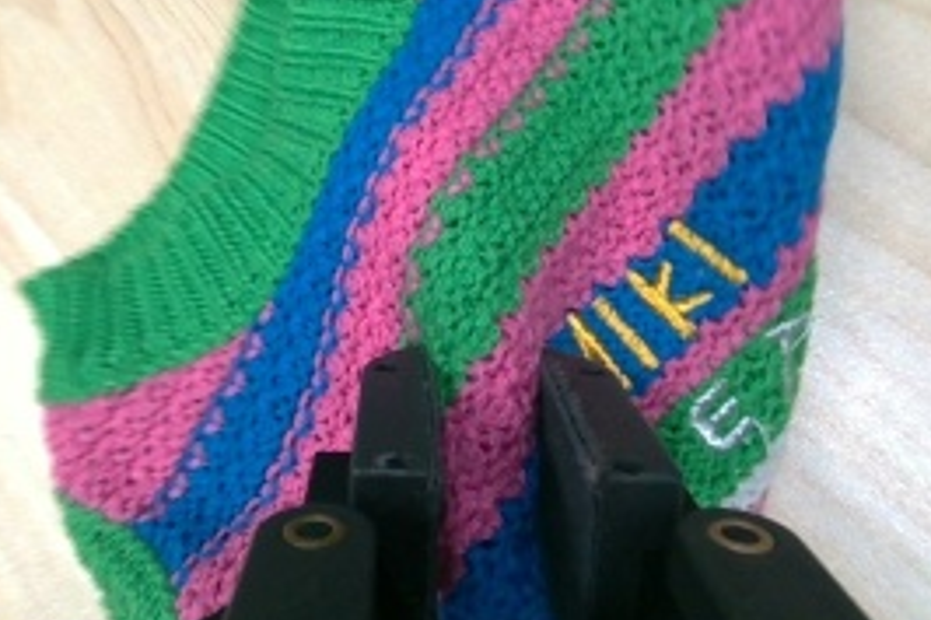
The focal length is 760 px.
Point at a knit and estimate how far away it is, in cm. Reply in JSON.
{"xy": [495, 173], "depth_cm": 9.9}
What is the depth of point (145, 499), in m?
0.112
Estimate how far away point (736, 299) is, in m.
0.092
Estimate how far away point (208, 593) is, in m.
0.102
